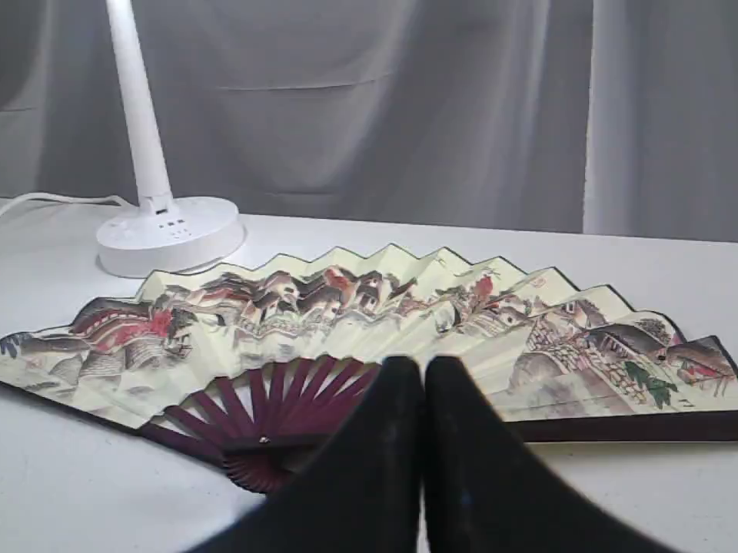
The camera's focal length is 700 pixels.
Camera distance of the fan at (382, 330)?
The depth of the fan at (382, 330) is 55.8 cm.
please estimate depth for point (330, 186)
Measured from the camera, point (330, 186) is 162.6 cm away.
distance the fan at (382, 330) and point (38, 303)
The actual distance between the fan at (382, 330) and point (38, 303) is close to 34.2 cm.
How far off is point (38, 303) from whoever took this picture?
The image puts point (38, 303) at a depth of 68.3 cm.
